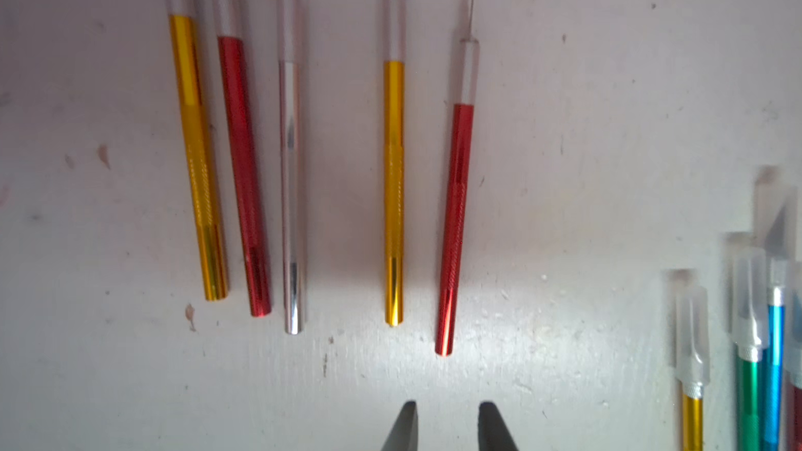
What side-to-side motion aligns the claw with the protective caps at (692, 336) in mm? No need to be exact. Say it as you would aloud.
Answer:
One hundred five millimetres right.
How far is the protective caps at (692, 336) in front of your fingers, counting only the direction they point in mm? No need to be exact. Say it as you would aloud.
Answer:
Forty-nine millimetres.
